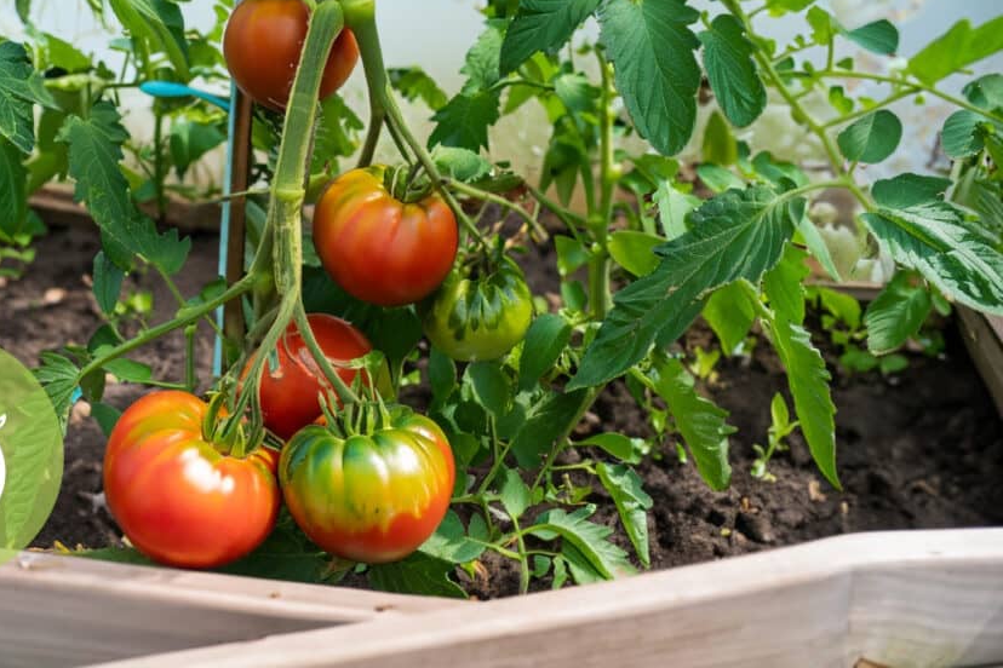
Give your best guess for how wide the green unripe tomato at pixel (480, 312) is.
59 mm.
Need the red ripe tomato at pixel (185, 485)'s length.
90 mm.
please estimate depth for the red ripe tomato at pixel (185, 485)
884 mm.
